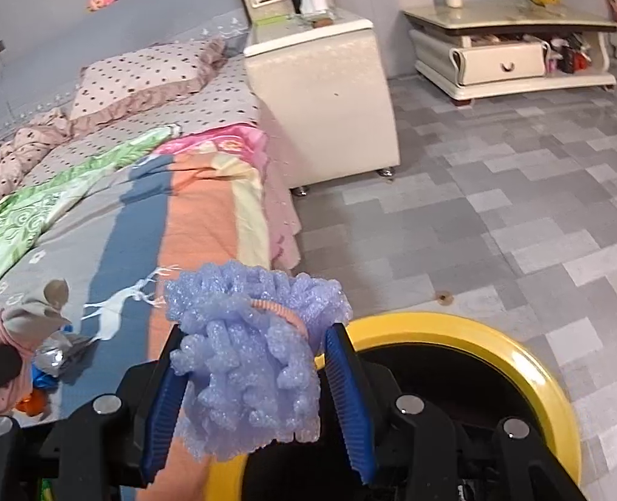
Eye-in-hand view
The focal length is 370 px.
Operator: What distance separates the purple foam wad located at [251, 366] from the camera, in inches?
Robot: About 3.9 in
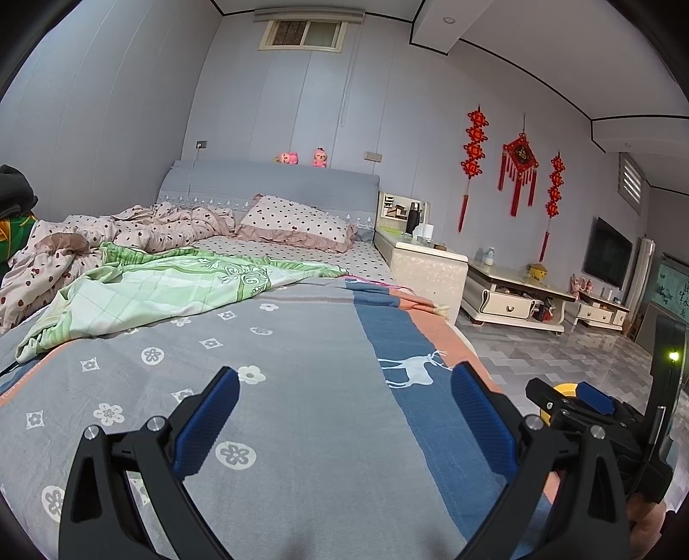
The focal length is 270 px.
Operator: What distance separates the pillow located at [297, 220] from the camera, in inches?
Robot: About 67.6 in
